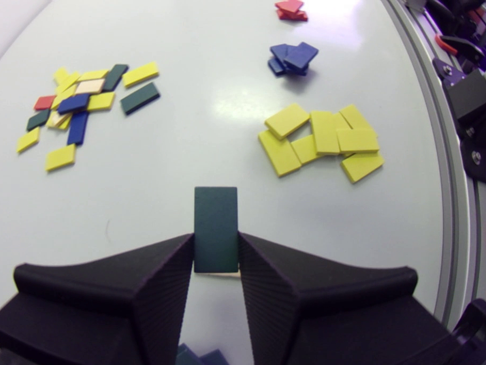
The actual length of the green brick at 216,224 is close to five centimetres.
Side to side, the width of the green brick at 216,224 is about three centimetres.
